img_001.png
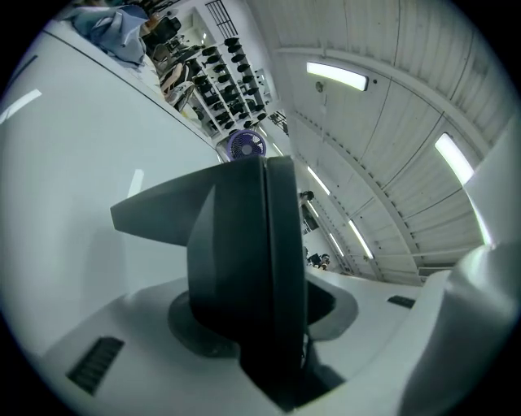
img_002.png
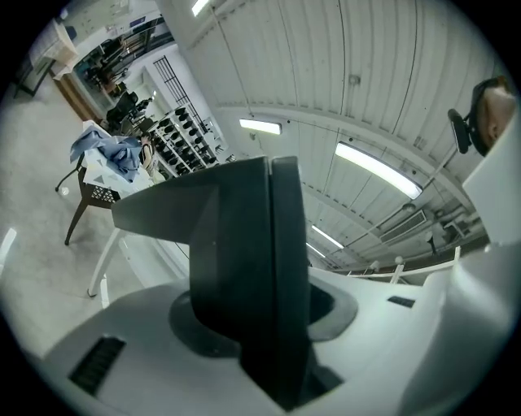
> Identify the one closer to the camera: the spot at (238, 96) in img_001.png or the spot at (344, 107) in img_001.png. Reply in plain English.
Between the spot at (238, 96) in img_001.png and the spot at (344, 107) in img_001.png, the lens is nearest to the spot at (344, 107) in img_001.png.
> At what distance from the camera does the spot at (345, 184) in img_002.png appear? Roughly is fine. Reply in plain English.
The distance between the lens and the spot at (345, 184) in img_002.png is 7 feet.
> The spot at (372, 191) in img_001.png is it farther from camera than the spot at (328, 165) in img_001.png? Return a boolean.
False
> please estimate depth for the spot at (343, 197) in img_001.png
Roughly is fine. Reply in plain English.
The estimated depth of the spot at (343, 197) in img_001.png from the camera is 11 feet.
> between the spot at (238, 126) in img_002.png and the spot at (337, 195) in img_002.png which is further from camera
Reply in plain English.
Of the spot at (238, 126) in img_002.png and the spot at (337, 195) in img_002.png, the one farther from the camera is the spot at (238, 126) in img_002.png.
